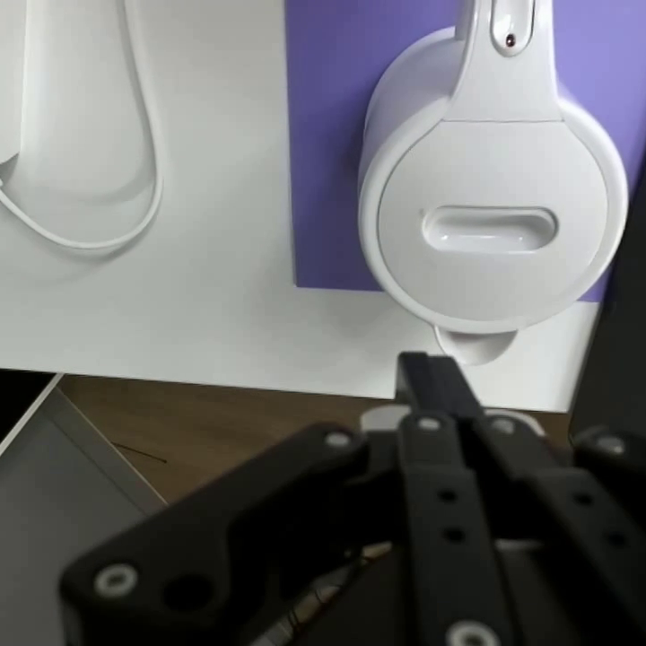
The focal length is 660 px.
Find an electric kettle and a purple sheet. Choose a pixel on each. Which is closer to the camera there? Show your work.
Electric kettle: pixel (496, 166), depth ≈ 28.6 cm
Purple sheet: pixel (322, 187), depth ≈ 49.2 cm
Depths: 28.6 < 49.2
Closer: electric kettle
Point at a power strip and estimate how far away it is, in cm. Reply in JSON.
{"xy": [11, 81], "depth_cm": 46.6}
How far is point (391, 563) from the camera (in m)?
0.093
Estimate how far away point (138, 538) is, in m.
0.094
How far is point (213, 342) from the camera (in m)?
0.579
